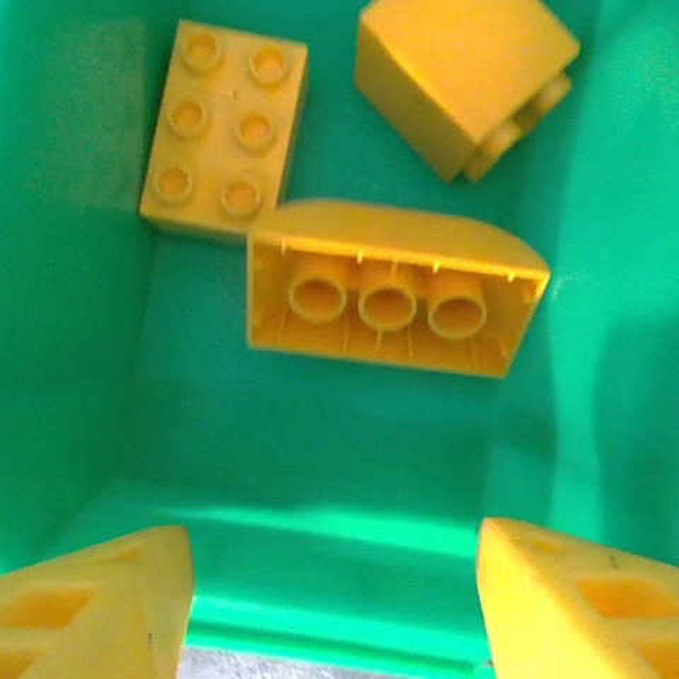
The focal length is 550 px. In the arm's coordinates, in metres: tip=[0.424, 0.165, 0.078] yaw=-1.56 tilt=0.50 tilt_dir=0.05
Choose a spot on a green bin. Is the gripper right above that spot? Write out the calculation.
Green bin: at (2, 354)
Spot straight below the gripper: (340, 484)
Gap right in the picture ~ -0.055 m
Gap up in the picture ~ 0.034 m
Picture right, in the arm's axes = (cos(yaw), sin(yaw)) = (cos(-1.56), sin(-1.56)) = (0.011, -1.000)
Picture up, in the arm's axes = (-sin(yaw), cos(yaw)) = (1.000, 0.011)
Move = gap right * picture right + gap up * picture up = -0.055 * (0.011, -1.000) + 0.034 * (1.000, 0.011) = (0.033, 0.055) m
New position = tip + move = (0.424, 0.165) + (0.033, 0.055) = (0.457, 0.220) m
Distance to move = sqrt(0.033**2 + 0.055**2) = 0.064 m
Lined up (within 0.02 m)? 0.064 >= 0.02, so no
